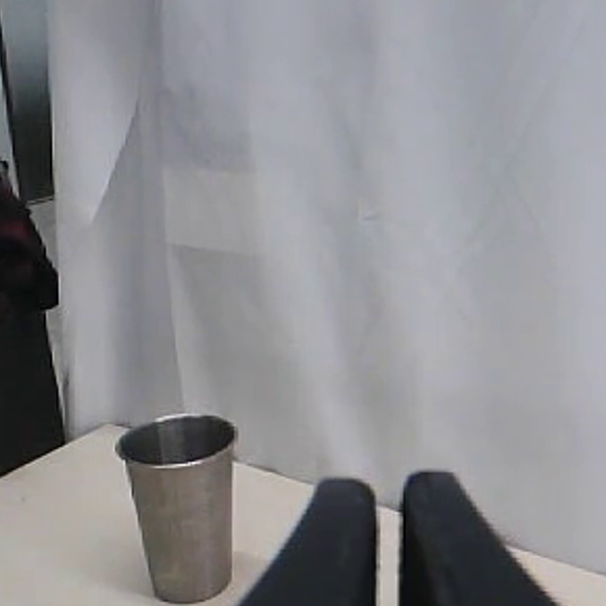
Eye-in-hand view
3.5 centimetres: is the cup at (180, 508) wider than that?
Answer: yes
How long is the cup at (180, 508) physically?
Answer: roughly 14.8 centimetres
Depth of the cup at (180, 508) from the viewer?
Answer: roughly 77.7 centimetres
